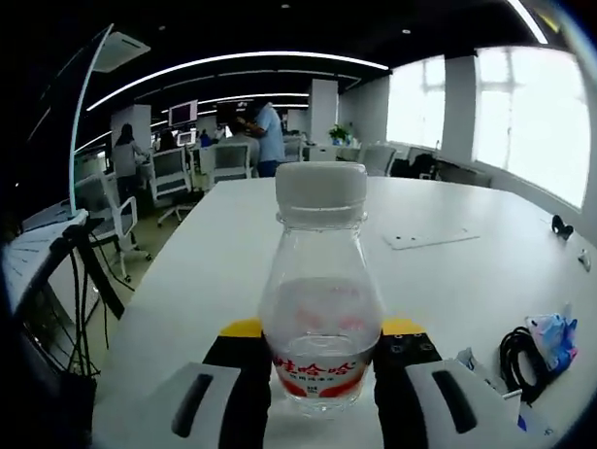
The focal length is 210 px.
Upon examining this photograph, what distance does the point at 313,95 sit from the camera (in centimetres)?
476.6

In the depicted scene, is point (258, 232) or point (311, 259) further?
point (258, 232)

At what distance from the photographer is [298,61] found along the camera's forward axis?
368.0 centimetres

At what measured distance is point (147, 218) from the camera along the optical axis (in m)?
2.467

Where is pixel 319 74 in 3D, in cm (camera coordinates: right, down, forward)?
(45.8, -386.3, 424.2)

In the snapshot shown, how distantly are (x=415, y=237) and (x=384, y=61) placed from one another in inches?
187.07

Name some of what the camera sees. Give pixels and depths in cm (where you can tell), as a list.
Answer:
- blue packet (555, 339)
- flat sheet (433, 238): 37.6 cm
- clear plastic bottle (319, 303)

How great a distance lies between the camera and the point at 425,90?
8.278 ft

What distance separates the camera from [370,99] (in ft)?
14.090

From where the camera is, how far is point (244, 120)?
209.0 cm

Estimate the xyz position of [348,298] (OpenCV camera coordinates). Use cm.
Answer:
(1.8, 2.7, 7.0)

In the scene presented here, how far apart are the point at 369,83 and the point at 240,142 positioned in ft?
13.917

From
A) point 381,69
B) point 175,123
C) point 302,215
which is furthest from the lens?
point 381,69

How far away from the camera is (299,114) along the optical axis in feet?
17.818

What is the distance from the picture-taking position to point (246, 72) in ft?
12.483

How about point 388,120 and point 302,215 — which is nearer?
point 302,215

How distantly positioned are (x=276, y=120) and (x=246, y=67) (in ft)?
9.923
